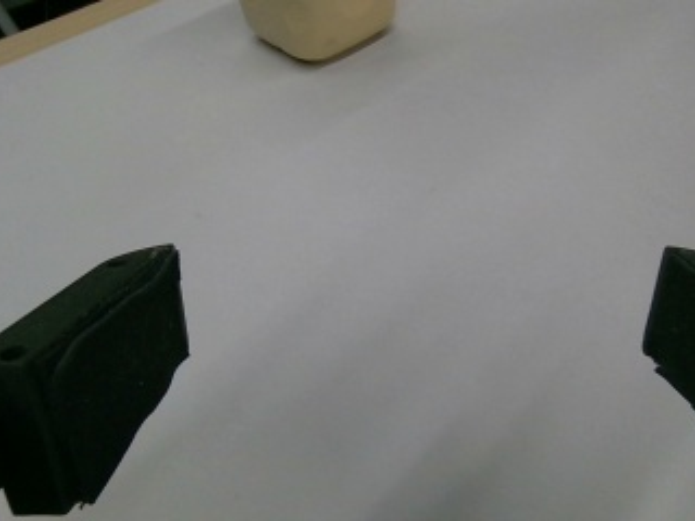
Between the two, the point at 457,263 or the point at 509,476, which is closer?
the point at 509,476

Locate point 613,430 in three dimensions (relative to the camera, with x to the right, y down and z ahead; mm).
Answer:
(87, 56, 147)

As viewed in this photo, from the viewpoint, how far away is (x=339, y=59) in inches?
11.82

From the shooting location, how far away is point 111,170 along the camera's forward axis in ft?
0.840

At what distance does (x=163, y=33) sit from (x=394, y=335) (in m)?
0.292

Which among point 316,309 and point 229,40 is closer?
point 316,309

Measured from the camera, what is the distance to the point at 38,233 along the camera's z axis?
0.233 metres

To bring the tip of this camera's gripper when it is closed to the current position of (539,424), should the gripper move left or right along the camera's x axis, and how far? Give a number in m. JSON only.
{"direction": "right", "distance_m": 0.045}

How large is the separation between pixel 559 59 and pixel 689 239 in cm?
14.5

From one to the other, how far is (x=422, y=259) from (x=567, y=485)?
9.8 centimetres

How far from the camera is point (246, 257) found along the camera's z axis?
210 mm

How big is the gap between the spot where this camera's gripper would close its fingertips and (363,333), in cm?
7.5

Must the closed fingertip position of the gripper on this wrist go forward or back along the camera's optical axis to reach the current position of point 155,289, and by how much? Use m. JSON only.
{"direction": "back", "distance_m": 0.025}

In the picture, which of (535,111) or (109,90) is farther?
(109,90)

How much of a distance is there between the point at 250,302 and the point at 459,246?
0.090 meters

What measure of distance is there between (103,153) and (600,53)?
0.970 feet

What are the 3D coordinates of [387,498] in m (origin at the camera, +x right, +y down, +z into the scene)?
(0.013, 0.073, 0.144)

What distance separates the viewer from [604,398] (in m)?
0.154

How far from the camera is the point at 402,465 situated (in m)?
0.149

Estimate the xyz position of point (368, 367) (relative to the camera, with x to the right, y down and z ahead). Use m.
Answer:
(0.008, 0.039, 0.171)

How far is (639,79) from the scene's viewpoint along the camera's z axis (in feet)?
0.843

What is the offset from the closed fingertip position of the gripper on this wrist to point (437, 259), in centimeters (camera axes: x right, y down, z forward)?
(2.0, -0.2, 8.6)

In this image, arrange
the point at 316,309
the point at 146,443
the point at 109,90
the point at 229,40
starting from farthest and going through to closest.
the point at 229,40 > the point at 109,90 > the point at 316,309 > the point at 146,443

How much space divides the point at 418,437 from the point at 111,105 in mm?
265

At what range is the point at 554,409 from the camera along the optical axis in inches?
6.04

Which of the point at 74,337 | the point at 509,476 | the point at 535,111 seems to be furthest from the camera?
the point at 535,111

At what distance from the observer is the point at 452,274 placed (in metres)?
0.191
